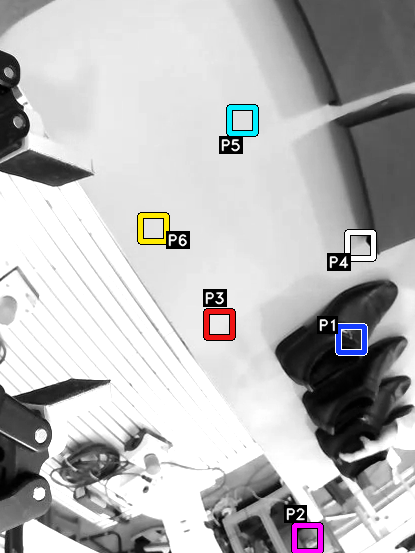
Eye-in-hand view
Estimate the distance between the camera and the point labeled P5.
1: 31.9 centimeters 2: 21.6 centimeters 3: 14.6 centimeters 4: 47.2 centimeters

4: 47.2 centimeters

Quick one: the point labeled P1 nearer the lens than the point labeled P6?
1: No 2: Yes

1: No

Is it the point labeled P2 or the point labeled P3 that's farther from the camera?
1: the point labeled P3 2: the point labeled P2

2: the point labeled P2

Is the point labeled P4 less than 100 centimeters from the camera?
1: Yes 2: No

1: Yes

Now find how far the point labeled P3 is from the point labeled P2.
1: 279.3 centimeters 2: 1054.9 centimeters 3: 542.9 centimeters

1: 279.3 centimeters

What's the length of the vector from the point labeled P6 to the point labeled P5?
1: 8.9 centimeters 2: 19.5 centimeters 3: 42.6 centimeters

2: 19.5 centimeters

